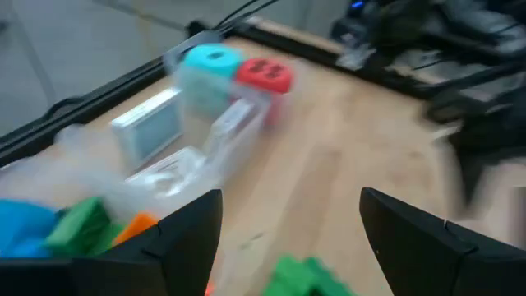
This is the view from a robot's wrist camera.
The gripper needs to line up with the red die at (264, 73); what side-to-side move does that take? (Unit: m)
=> Left: 0.013 m.
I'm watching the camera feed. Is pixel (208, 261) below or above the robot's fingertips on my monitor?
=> Below.
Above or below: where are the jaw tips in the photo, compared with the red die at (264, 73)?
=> Below.
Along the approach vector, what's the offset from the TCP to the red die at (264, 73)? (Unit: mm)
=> Around 303 mm.
